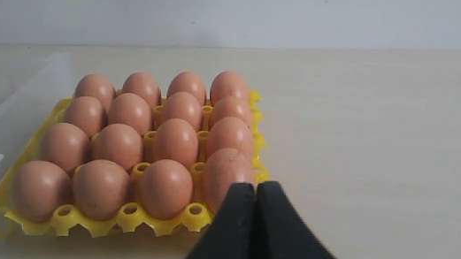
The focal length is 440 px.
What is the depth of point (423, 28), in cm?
67.8
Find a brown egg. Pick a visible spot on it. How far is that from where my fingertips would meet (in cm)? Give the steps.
Where the fingertips would meet: at (255, 216), depth ≈ 12.0 cm
Brown egg: at (41, 187), depth ≈ 32.9 cm
Forward = object depth − fingertip depth = 32.9 − 12.0 = 20.9 cm
Right of the fingertips ≈ -15.7 cm
Down from the fingertips ≈ 3.7 cm
Total distance = √(forward² + right² + down²) = √(20.9² + (-15.7)² + 3.7²) = 26.4 cm
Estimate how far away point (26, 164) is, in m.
0.339
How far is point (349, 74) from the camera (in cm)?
62.8
